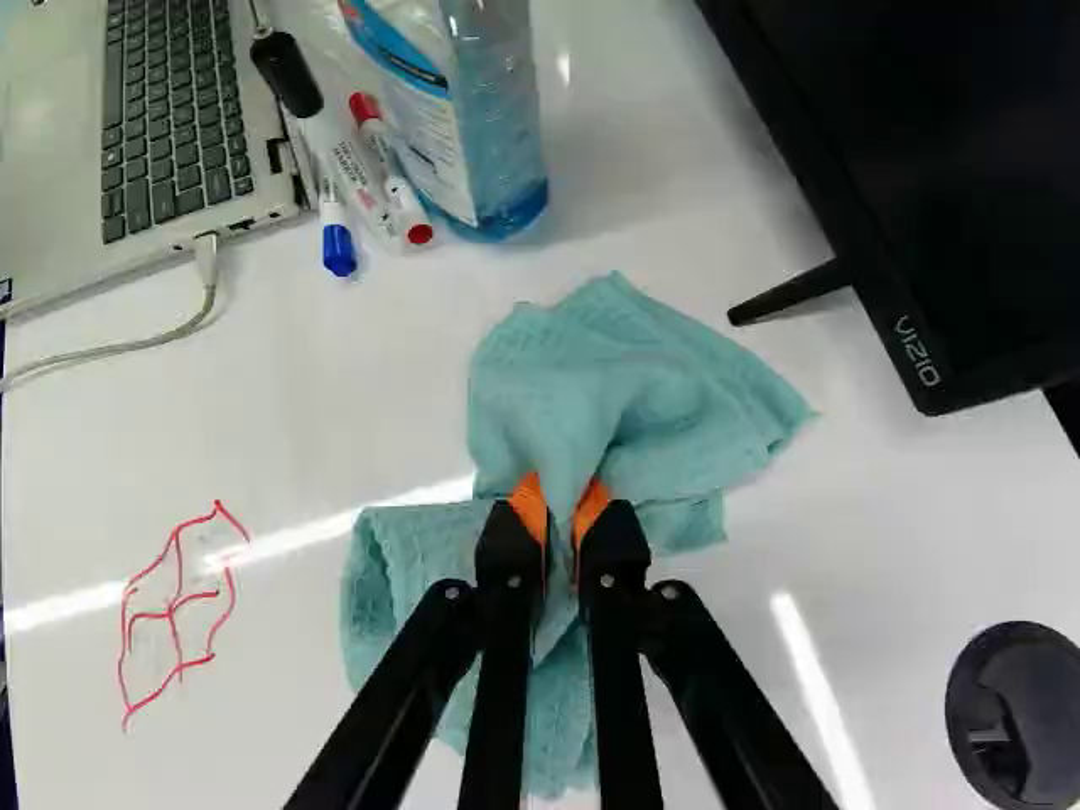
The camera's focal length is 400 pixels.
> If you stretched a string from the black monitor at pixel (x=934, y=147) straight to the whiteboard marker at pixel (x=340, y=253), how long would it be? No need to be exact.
285 millimetres
